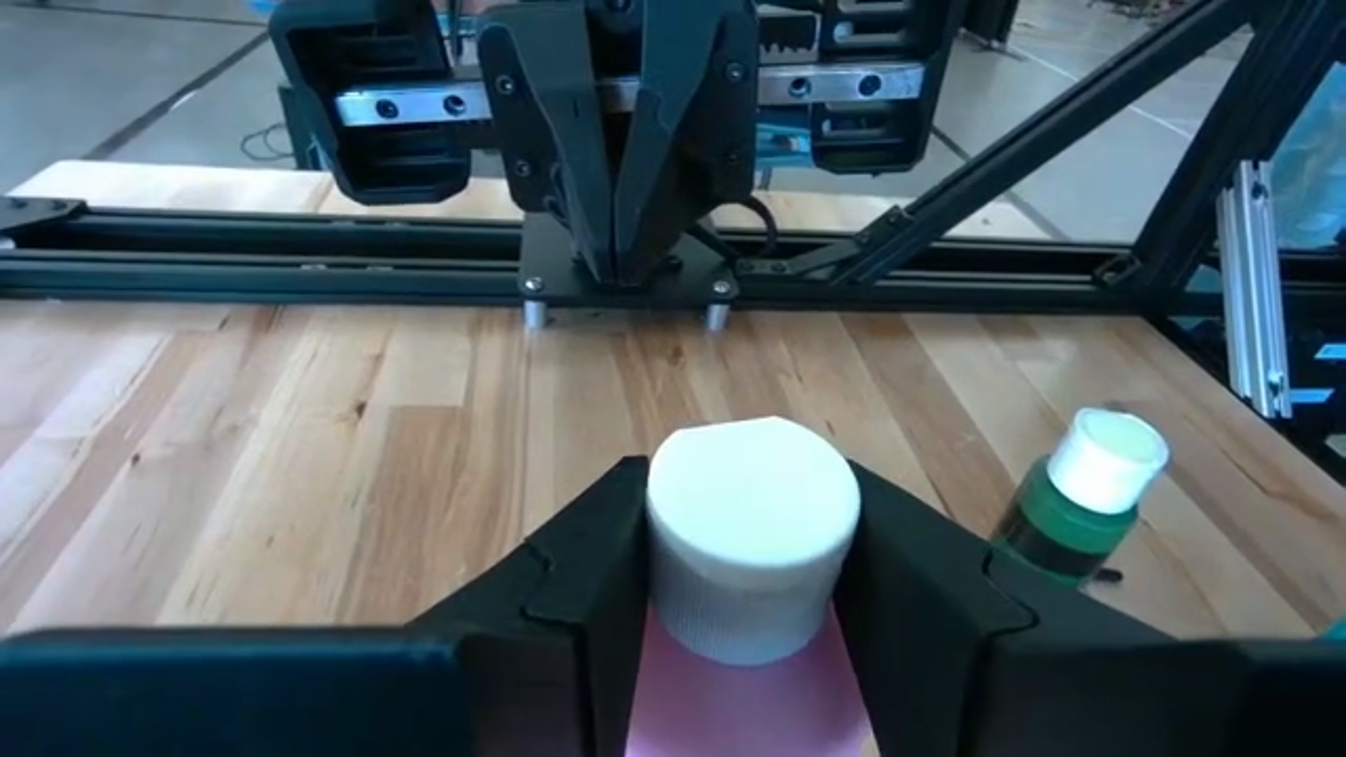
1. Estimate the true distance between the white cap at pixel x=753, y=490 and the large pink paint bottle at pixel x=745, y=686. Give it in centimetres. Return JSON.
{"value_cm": 2.6}
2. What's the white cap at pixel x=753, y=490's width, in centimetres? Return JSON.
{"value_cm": 2.4}
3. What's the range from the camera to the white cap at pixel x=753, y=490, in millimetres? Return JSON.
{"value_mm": 85}
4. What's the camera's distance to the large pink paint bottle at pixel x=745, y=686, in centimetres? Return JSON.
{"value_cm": 8.8}
